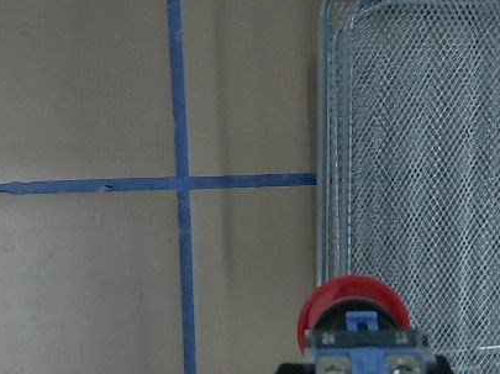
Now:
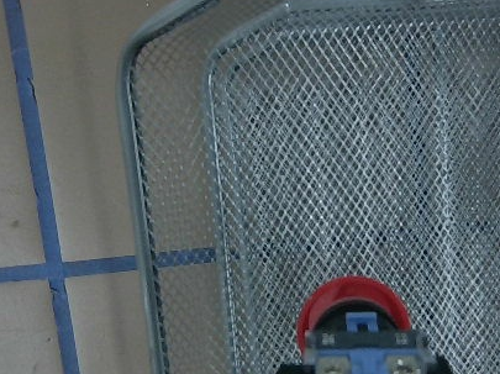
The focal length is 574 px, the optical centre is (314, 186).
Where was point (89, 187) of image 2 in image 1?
[216, 117]
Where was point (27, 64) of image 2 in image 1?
[178, 16]
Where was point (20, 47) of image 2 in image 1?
[174, 2]
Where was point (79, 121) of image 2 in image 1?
[214, 64]
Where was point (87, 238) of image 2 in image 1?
[210, 159]
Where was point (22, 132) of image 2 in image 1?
[169, 70]
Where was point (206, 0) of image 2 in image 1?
out of view
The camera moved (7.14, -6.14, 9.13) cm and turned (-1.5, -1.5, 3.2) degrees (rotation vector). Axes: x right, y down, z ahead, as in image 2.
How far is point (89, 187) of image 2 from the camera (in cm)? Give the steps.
Match in image 1: (216, 117)
Lens distortion: small
Corrected for the turn = (216, 117) rotated by (1.5, 1.5, -3.2) degrees = (227, 107)
Disparity in x = 227 - 89 = 138 px
Pixels from centre = 227 - 314 = -87 px
Depth = (focal length × move right - pixels from centre × move ahead) / disparity = (574 × 7.14 - (-87) × 9.13) / 138 = (4098.36 - (-794.31)) / 138 = 4892.67 / 138 = 35.5 cm
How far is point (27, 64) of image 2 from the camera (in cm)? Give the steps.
Match in image 1: (178, 16)
Lens distortion: small
Corrected for the turn = (178, 16) rotated by (1.5, 1.5, -3.2) degrees = (183, 8)
Disparity in x = 183 - 27 = 156 px
Pixels from centre = 183 - 314 = -131 px
Depth = (focal length × move right - pixels from centre × move ahead) / disparity = (574 × 7.14 - (-131) × 9.13) / 156 = (4098.36 - (-1196.03)) / 156 = 5294.39 / 156 = 33.9 cm
